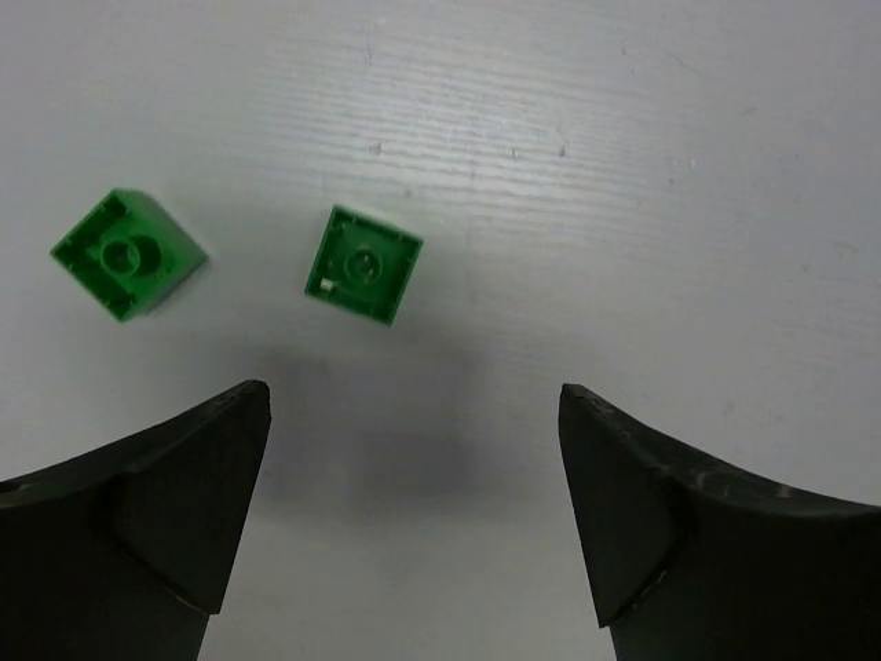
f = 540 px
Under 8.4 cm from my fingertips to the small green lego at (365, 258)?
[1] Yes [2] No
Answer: 1
